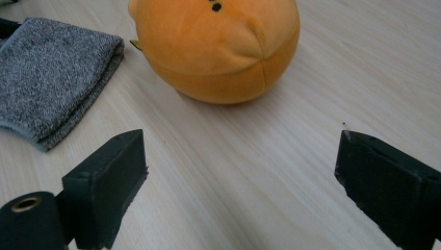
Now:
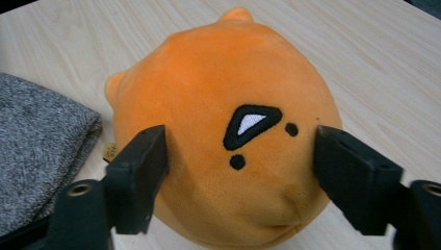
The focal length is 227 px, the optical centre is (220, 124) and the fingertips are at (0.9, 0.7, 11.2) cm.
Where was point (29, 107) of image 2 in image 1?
[67, 39]
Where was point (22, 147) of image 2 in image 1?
[64, 64]
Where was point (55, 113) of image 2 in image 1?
[89, 38]
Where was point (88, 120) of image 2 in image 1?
[115, 40]
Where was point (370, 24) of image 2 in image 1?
out of view
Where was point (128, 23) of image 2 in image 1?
out of view
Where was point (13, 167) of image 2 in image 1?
[59, 75]
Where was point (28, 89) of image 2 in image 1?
[65, 26]
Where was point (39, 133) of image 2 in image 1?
[76, 55]
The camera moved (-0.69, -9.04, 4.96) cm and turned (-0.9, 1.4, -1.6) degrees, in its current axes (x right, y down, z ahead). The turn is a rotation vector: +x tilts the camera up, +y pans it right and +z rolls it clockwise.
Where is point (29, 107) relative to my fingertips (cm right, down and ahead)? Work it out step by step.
Same point in image 1: (67, 39)
Lens distortion: small
Without the rotation = (67, 39) rotated by (0.9, -1.4, 1.6) degrees = (60, 29)
Disparity in y = 29 - 107 = -78 px
Pixels from centre = 29 - 124 = -95 px
Depth = (focal length × move down - pixels from centre × move ahead) / disparity = (227 × (-9.04) - (-95) × 4.96) / (-78) = (-2052.08 - (-471.2)) / (-78) = -1580.88 / (-78) = 20.3 cm
Right of the camera = (x - centre x) × depth / focal length = (29 - 220) × 20.3 / 227 = -17.1 cm
Down from the camera = (y - centre y) × depth / focal length = (107 - 124) × 20.3 / 227 = -1.5 cm
Offset = (right, down, depth) - fingertips = (-17.1, -1.5, 20.3) - (0.9, 0.7, 11.2) = (-18.0, -2.2, 9.1) cm
Between the fingers? no
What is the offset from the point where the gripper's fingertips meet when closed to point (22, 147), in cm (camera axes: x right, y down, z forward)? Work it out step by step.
Same point in image 1: (64, 64)
Lens distortion: small
Without the rotation = (64, 64) rotated by (0.9, -1.4, 1.6) degrees = (57, 55)
Disparity in y = 55 - 147 = -92 px
Pixels from centre = 55 - 124 = -69 px
Depth = (focal length × move down - pixels from centre × move ahead) / disparity = (227 × (-9.04) - (-69) × 4.96) / (-92) = (-2052.08 - (-342.24)) / (-92) = -1709.84 / (-92) = 18.6 cm
Right of the camera ≈ -16.4 cm
Down from the camera ≈ 1.9 cm
Offset = (right, down, depth) - fingertips = (-16.4, 1.9, 18.6) - (0.9, 0.7, 11.2) = (-17.3, 1.2, 7.4) cm
Between the fingers? no
